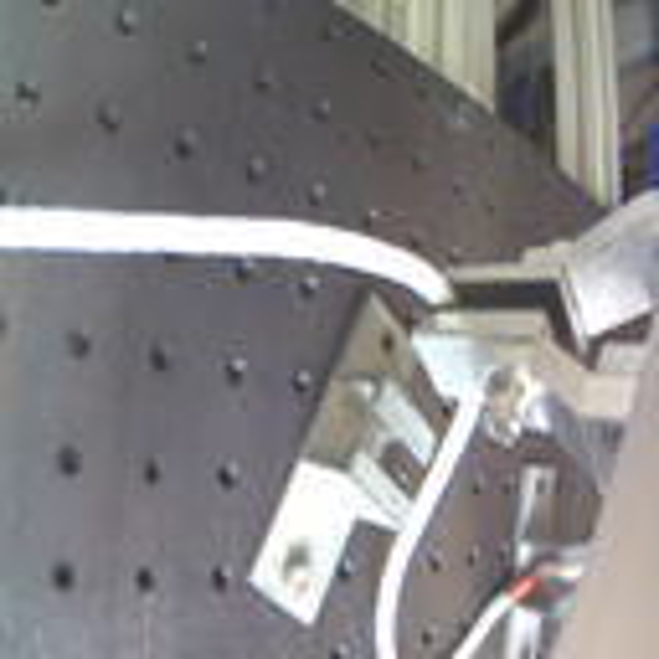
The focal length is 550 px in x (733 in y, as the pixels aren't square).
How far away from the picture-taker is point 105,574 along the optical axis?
141 mm

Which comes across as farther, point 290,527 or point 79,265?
point 290,527

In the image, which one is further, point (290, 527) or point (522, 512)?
point (522, 512)

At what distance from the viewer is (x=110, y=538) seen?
14.3 centimetres

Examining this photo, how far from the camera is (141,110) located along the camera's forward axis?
153 mm

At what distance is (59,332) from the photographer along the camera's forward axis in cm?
13.7

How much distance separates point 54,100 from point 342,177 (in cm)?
10.2

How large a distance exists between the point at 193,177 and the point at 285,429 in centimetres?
6.8

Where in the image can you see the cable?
(182,234)

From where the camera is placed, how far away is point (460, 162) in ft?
0.78

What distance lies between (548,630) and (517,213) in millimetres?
174

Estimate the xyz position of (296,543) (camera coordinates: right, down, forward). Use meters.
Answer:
(-0.010, 0.052, 0.177)

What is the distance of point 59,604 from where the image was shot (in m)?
0.13

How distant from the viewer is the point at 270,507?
174 millimetres

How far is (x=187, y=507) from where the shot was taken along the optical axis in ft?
0.52

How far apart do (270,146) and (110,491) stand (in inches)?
3.82

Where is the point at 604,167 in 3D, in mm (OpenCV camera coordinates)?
(221, -99, 391)

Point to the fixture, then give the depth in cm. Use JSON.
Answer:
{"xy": [347, 476], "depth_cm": 16.2}

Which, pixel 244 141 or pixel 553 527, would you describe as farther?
pixel 553 527
